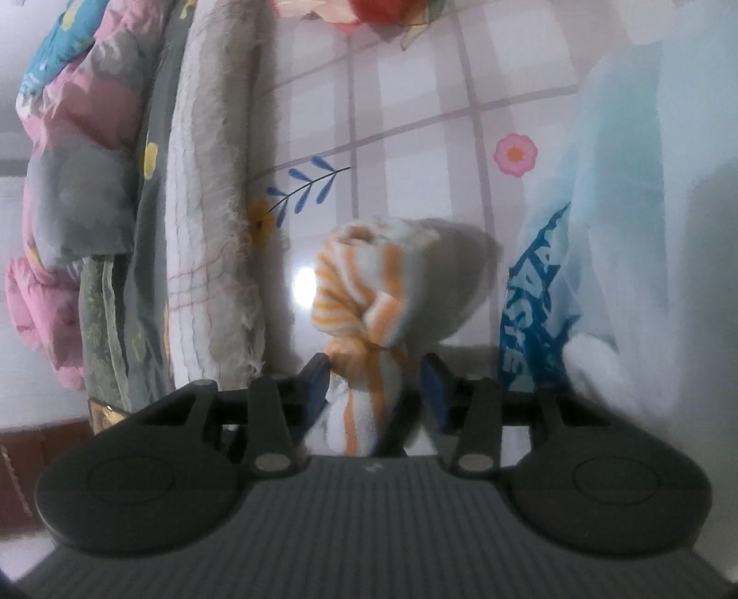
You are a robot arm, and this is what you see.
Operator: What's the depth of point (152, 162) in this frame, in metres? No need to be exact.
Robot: approx. 0.33m
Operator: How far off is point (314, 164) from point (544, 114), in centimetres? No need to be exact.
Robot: approx. 15cm
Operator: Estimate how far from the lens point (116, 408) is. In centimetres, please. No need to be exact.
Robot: approx. 44cm
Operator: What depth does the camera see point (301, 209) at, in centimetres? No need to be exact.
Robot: approx. 23cm
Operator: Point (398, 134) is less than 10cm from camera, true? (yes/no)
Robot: no
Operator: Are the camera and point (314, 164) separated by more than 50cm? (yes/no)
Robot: no
